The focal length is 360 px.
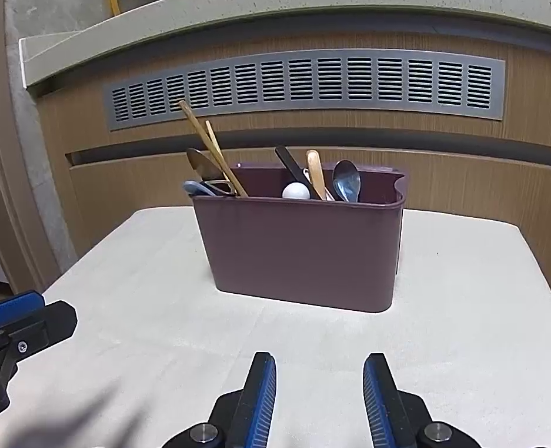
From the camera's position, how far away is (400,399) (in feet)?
0.279

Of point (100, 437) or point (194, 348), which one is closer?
point (100, 437)

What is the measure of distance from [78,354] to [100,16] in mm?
791

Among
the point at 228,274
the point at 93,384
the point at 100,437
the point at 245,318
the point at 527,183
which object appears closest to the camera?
the point at 100,437

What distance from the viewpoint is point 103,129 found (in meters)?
0.573

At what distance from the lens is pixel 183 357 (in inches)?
11.11

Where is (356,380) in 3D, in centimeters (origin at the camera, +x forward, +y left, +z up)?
(24.0, -5.8, -11.3)

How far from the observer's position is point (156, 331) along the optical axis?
316 millimetres

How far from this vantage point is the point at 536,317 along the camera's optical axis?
0.262 meters

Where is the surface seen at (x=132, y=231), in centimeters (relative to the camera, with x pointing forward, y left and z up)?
(52.7, 22.0, -0.7)

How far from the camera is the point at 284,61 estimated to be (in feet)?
1.455

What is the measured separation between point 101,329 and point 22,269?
466 mm

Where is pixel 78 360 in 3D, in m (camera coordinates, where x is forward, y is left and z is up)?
(0.286, 0.188, -0.119)

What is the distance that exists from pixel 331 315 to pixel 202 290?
0.140 meters

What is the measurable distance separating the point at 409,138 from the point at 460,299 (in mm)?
231

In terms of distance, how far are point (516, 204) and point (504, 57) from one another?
20.1 centimetres

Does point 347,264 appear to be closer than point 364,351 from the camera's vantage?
No

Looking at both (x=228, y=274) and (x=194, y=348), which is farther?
(x=228, y=274)

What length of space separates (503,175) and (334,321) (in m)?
0.312

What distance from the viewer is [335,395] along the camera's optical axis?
0.757 feet

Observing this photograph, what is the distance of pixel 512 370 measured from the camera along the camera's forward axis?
217mm

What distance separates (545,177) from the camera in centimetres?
38.7

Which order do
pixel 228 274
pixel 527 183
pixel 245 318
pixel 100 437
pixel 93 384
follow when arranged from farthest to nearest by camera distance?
pixel 527 183, pixel 228 274, pixel 245 318, pixel 93 384, pixel 100 437
